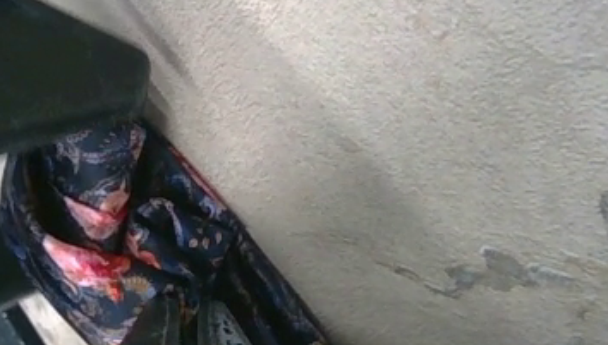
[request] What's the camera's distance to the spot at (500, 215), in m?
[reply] 0.104 m
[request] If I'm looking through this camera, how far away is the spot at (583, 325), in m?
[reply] 0.103 m
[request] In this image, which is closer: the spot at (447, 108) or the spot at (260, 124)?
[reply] The spot at (447, 108)
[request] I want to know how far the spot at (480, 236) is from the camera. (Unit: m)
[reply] 0.108 m
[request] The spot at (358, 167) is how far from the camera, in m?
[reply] 0.119 m
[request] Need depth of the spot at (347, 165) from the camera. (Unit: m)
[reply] 0.120 m
